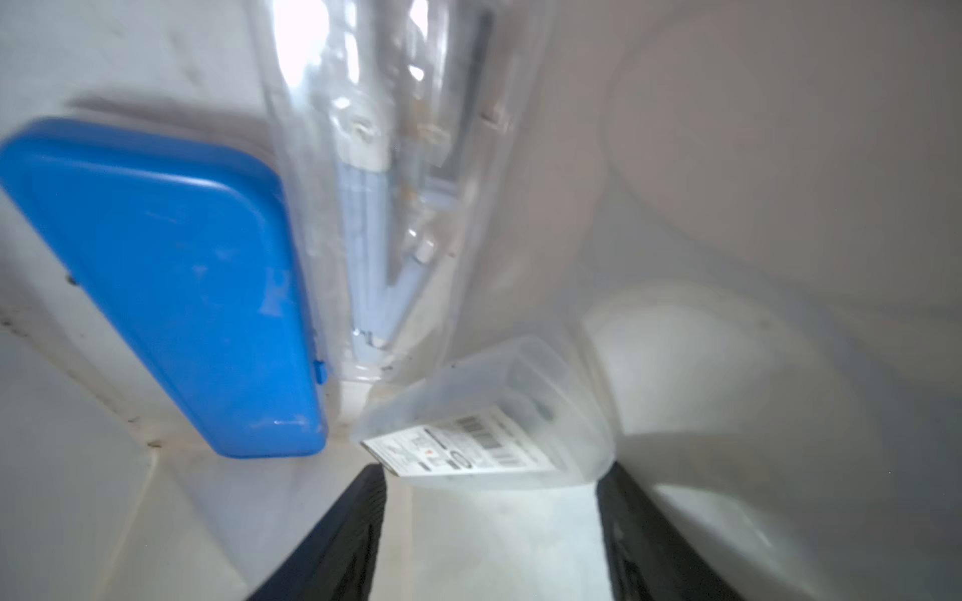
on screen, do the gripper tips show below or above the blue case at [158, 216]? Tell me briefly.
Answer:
In the camera image, the gripper tips are below the blue case at [158, 216].
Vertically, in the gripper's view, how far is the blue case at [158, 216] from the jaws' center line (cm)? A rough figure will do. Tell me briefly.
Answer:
Move 7 cm up.
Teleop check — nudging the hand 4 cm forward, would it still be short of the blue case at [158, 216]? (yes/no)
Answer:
No.
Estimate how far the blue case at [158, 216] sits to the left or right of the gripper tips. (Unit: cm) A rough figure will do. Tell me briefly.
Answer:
Estimate: 8 cm to the left.
